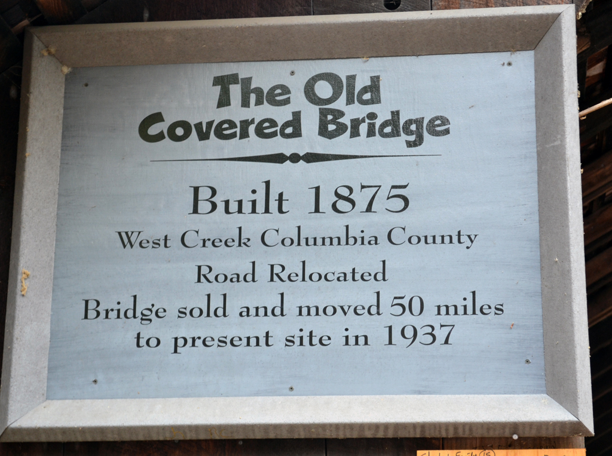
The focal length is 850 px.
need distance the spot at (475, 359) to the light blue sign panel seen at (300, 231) around 0.265 m
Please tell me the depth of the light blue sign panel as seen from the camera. around 1.062 m
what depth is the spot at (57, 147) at around 1.094 m
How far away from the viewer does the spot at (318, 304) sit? around 1.046 m
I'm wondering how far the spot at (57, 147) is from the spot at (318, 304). around 0.394 m
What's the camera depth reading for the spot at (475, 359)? around 1.025 m
